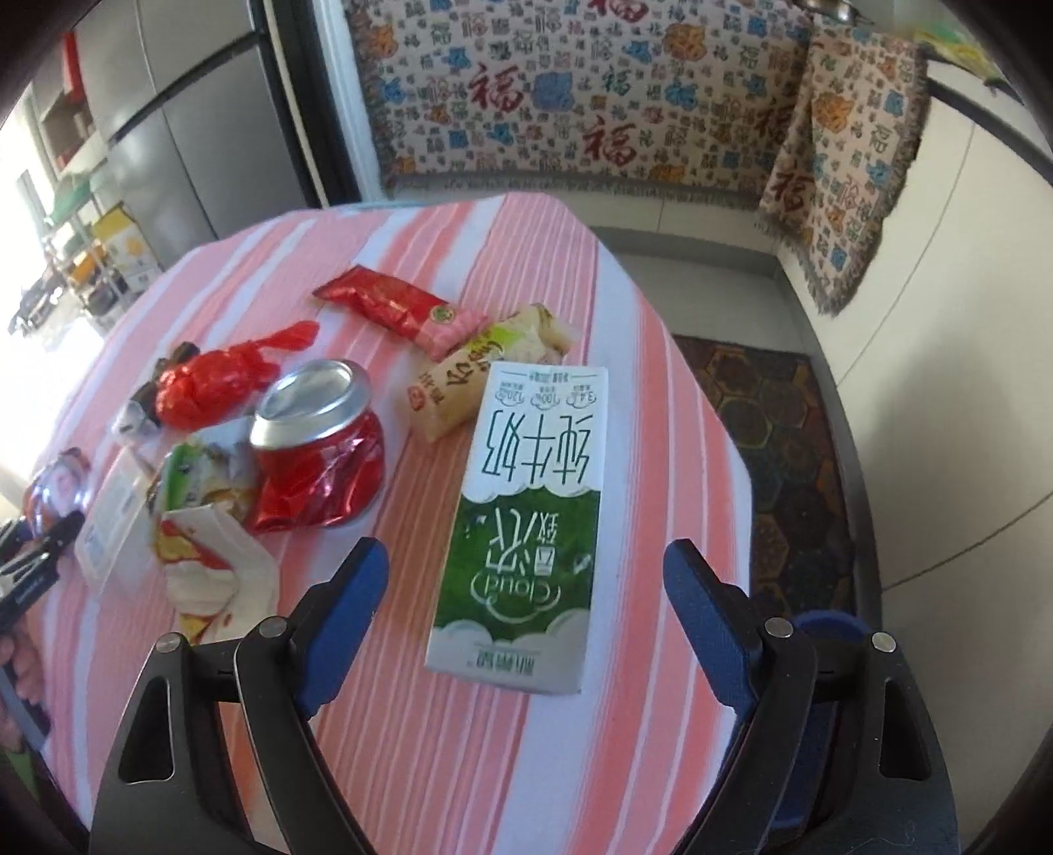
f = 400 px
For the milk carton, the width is 4.4 centimetres.
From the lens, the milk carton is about 12.2 centimetres away.
